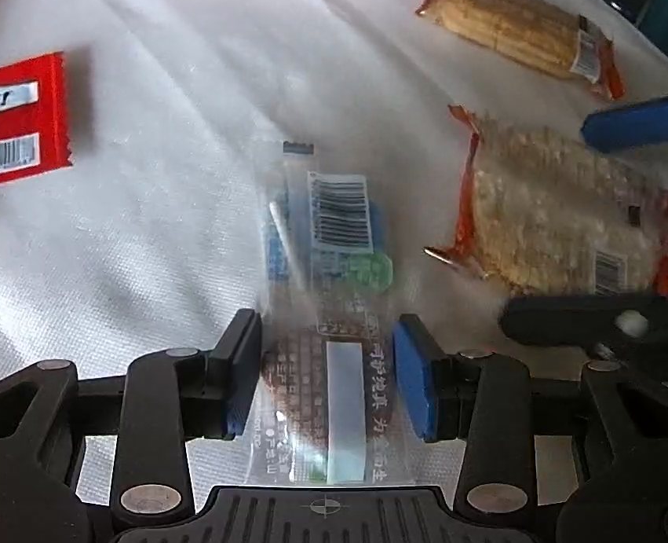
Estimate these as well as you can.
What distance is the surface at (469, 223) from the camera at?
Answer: 192 mm.
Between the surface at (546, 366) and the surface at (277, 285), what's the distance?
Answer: Straight line: 88 mm.
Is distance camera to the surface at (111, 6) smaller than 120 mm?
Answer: no
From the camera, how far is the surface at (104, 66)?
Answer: About 211 mm from the camera.
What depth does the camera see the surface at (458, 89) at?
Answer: Close to 236 mm.
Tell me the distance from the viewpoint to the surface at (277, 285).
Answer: It's 174 mm away.
